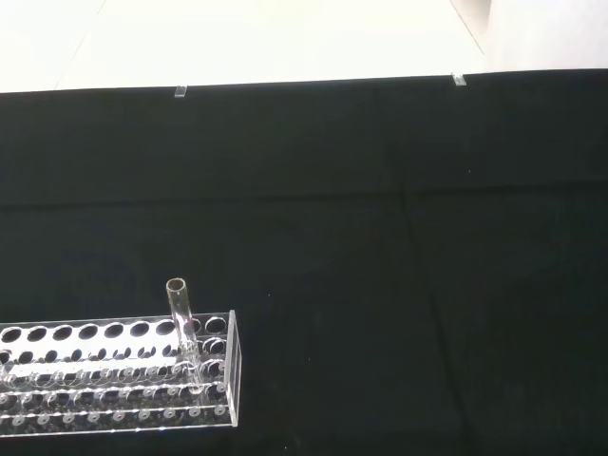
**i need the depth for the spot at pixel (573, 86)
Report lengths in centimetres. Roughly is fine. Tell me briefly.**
Looks like 103 centimeters.

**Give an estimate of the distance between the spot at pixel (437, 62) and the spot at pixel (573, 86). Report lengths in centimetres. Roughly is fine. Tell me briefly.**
approx 44 centimeters

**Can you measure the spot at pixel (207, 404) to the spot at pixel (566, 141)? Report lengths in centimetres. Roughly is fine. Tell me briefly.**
About 67 centimeters apart.

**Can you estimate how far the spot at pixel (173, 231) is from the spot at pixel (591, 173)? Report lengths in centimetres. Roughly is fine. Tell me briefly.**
Looks like 59 centimeters.

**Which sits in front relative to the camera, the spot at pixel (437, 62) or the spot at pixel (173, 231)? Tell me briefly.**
the spot at pixel (173, 231)

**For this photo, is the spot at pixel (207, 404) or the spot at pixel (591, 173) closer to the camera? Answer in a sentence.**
The closer one is the spot at pixel (207, 404).

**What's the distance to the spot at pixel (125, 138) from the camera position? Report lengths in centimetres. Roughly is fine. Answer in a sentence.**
I'd estimate 92 centimeters.

